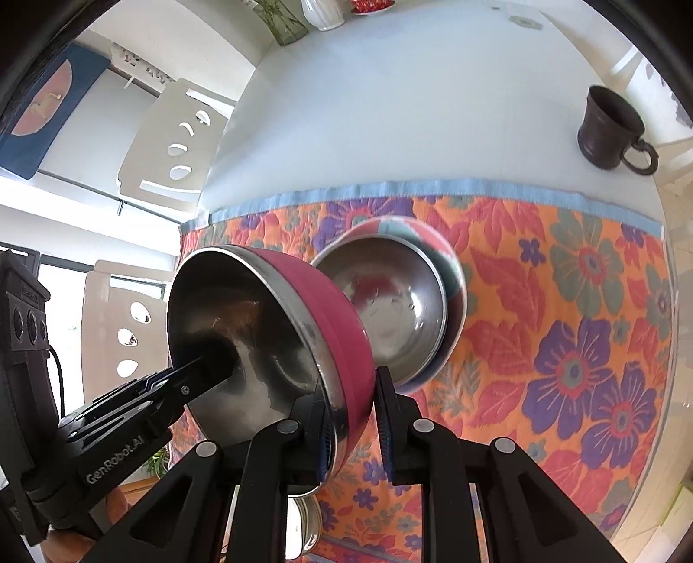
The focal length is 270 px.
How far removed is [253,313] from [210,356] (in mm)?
40

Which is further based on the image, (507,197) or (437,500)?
(507,197)

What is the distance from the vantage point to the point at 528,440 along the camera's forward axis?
7.86 inches

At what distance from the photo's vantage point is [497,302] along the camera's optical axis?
23.2 cm

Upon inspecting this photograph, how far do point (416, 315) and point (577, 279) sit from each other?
0.183 meters

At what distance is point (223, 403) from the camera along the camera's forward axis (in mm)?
155

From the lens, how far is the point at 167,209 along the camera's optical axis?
1.523 ft

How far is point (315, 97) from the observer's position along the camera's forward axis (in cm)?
34.9

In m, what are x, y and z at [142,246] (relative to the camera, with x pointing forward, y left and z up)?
(0.454, 0.463, 0.136)

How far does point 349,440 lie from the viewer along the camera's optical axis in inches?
3.66

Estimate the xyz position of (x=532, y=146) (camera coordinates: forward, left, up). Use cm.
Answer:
(23.2, -23.3, 20.3)

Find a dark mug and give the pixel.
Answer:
[610, 130]

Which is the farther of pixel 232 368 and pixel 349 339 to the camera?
pixel 232 368

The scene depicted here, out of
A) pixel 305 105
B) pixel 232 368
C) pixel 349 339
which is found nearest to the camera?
pixel 349 339

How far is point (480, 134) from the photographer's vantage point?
0.257 meters

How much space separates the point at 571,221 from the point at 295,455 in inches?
12.68

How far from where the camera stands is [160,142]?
0.414 metres

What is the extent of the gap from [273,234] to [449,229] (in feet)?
0.754
